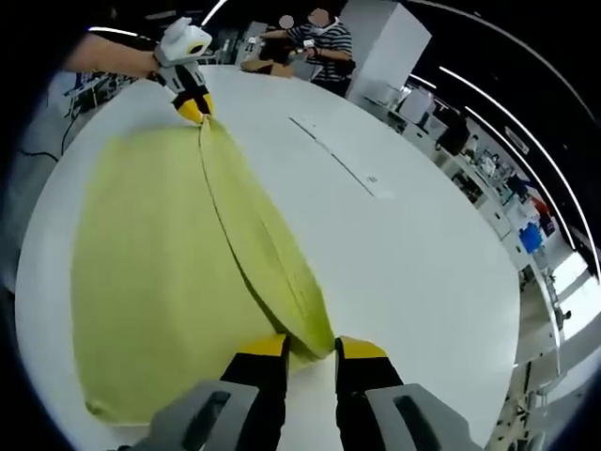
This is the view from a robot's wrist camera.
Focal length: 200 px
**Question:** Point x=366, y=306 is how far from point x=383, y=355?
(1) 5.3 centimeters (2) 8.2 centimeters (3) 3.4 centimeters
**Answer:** 2

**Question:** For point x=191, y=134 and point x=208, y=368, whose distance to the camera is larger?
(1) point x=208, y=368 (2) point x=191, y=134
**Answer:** 2

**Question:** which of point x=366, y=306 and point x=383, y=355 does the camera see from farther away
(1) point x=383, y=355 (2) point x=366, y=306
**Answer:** 2

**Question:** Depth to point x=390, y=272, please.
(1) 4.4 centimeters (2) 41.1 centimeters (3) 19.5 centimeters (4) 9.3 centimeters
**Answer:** 3

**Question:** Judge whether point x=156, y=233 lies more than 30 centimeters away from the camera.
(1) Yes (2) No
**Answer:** 2

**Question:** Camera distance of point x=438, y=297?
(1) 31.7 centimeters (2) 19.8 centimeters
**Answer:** 2

